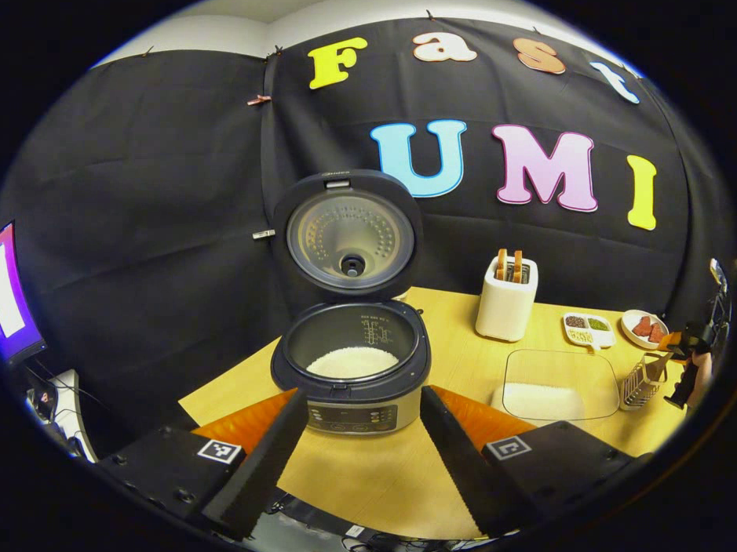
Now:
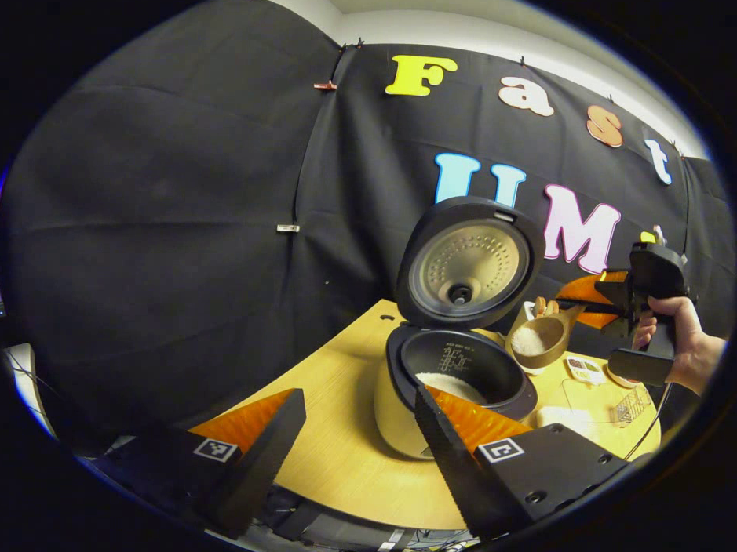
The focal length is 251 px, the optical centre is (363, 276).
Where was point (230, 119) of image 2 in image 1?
[178, 162]
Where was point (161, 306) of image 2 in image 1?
[169, 320]
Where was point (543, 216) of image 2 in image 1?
[499, 160]
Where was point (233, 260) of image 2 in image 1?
[220, 272]
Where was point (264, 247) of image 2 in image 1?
[246, 255]
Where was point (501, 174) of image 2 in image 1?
[440, 130]
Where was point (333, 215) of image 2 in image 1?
hidden
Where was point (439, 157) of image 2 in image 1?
[374, 132]
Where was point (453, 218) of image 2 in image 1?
[297, 199]
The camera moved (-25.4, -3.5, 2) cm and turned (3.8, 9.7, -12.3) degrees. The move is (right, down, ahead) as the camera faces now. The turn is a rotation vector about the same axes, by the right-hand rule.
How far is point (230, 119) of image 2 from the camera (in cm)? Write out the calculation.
Same point in image 1: (178, 162)
Lens distortion: too large to triangulate
Depth by eye ≈ 53.1 cm
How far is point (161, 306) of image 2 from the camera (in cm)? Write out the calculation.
Same point in image 1: (169, 320)
Lens distortion: too large to triangulate
Depth by eye ≈ 52.6 cm
